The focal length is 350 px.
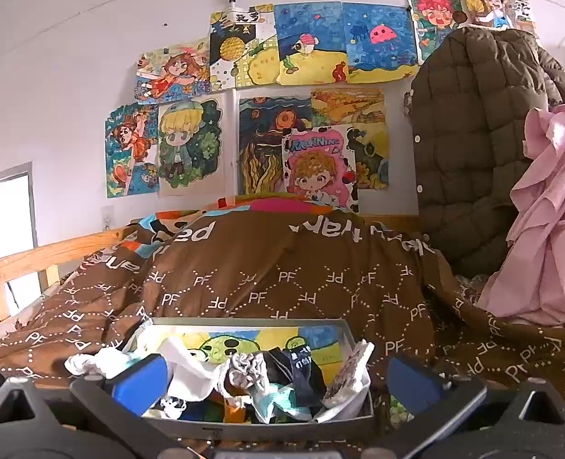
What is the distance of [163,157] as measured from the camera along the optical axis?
1.248 m

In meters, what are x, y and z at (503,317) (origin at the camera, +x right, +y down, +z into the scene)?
(0.350, 0.128, 0.451)

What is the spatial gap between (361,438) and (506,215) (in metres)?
0.550

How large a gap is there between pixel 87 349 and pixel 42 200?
4.181 feet

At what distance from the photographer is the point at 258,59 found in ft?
3.845

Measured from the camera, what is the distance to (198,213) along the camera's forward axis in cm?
116.1

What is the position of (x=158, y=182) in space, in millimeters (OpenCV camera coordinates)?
(-470, -188, 1258)

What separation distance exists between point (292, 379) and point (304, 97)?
3.366ft

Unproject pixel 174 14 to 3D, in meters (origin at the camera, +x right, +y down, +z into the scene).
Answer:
(-0.439, -0.915, 1.191)

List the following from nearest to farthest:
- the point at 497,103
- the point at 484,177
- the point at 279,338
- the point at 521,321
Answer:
the point at 521,321, the point at 279,338, the point at 497,103, the point at 484,177

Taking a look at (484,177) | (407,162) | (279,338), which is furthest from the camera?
(407,162)

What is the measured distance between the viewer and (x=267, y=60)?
116.9cm

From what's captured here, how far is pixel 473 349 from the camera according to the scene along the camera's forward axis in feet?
1.425

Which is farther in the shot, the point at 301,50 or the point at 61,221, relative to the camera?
the point at 61,221

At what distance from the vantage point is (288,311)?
619mm

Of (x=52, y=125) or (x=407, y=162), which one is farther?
(x=52, y=125)

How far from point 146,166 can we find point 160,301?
0.792 metres

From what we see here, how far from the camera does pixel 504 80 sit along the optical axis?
60.9 centimetres

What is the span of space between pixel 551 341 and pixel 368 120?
0.987 m

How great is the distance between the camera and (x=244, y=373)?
0.365 m

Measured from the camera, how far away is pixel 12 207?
1396mm

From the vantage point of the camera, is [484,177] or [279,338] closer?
[279,338]
